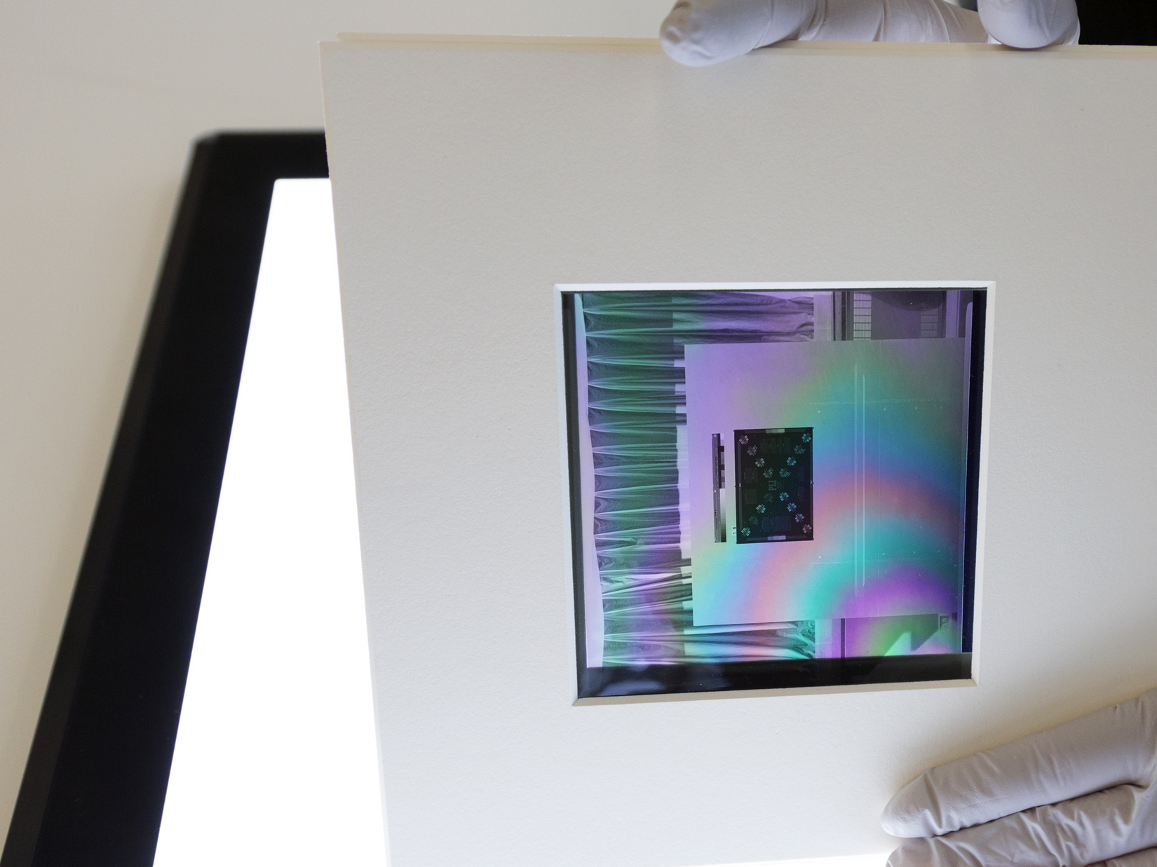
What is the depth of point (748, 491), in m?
0.475
